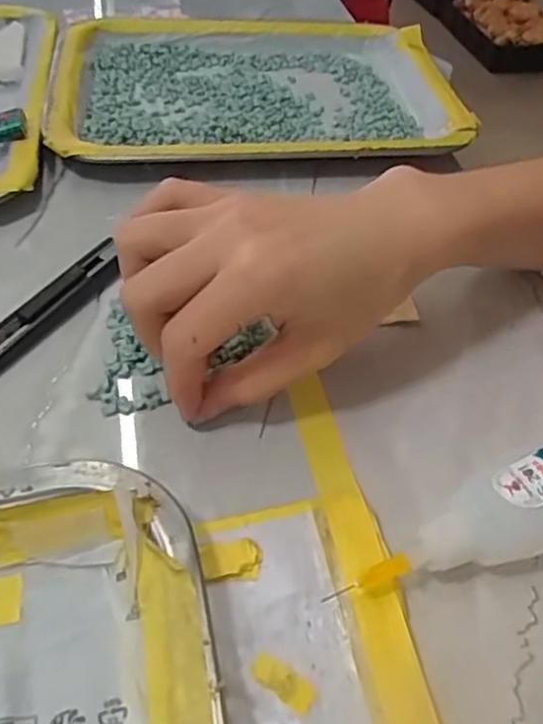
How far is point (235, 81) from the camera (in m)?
0.463
